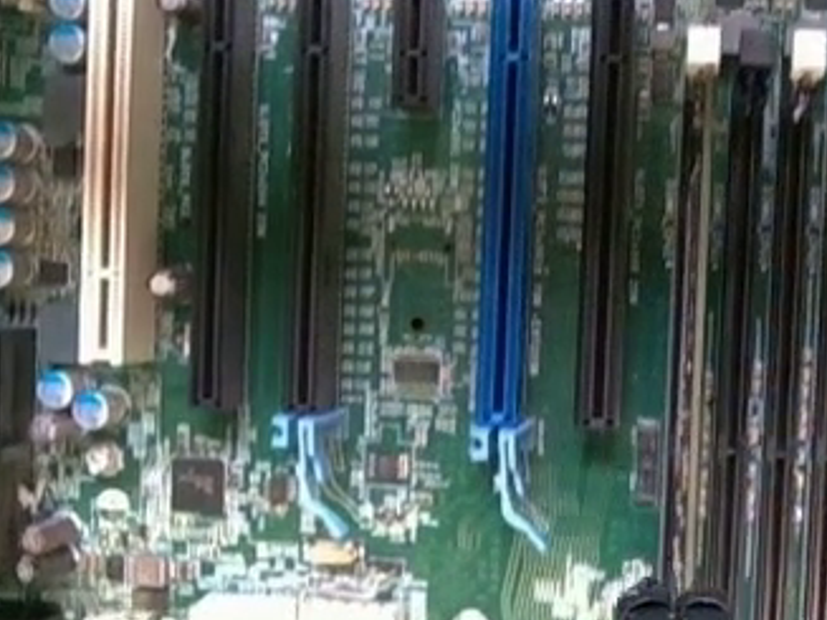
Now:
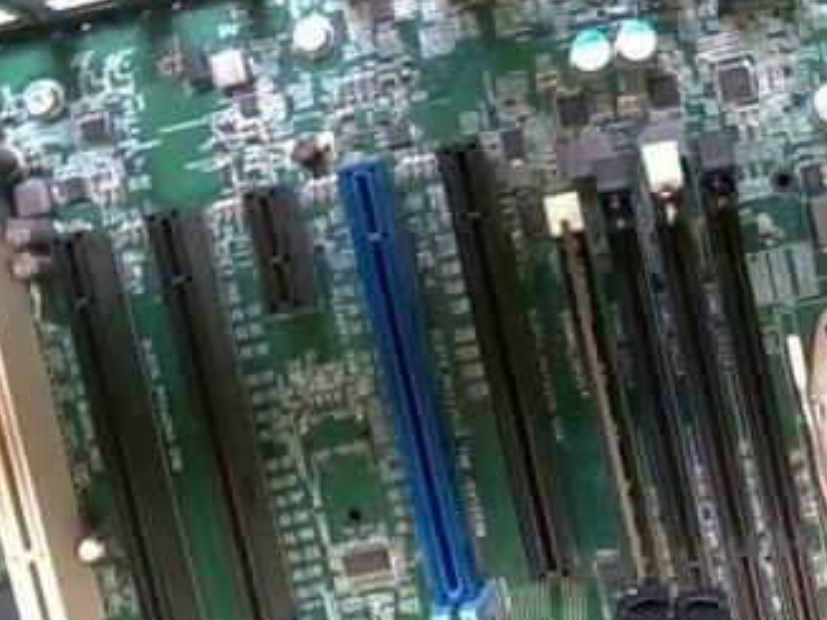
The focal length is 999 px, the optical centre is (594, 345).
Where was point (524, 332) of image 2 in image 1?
[629, 189]
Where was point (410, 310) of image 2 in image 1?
[528, 138]
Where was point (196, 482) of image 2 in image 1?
[275, 251]
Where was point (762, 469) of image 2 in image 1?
[820, 380]
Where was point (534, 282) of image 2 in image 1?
[651, 143]
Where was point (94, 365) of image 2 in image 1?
[214, 110]
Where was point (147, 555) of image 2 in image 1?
[214, 306]
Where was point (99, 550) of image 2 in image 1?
[170, 286]
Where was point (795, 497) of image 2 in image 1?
out of view
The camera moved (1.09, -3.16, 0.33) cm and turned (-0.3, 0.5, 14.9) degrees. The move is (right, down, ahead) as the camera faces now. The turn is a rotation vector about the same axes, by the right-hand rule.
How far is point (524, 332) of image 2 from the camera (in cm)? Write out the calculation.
Match in image 1: (629, 189)
Lens distortion: small
With the camera's turn undone = (629, 189) rotated by (0.3, -0.5, -14.9) degrees = (578, 181)
Parallax in y = 181 - 332 = -151 px
Pixels from centre = 181 - 345 = -164 px
Depth = (focal length * move down - pixels from centre * move ahead) / parallax = (999 * (-3.16) - (-164) * 0.33) / (-151) = (-3156.84 - (-54.12)) / (-151) = -3102.72 / (-151) = 20.5 cm
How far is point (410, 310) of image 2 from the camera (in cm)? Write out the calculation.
Match in image 1: (528, 138)
Lens distortion: small
With the camera's turn undone = (528, 138) rotated by (0.3, -0.5, -14.9) degrees = (467, 158)
Parallax in y = 158 - 310 = -152 px
Pixels from centre = 158 - 345 = -187 px
Depth = (focal length * move down - pixels from centre * move ahead) / parallax = (999 * (-3.16) - (-187) * 0.33) / (-152) = (-3156.84 - (-61.71)) / (-152) = -3095.13 / (-152) = 20.4 cm
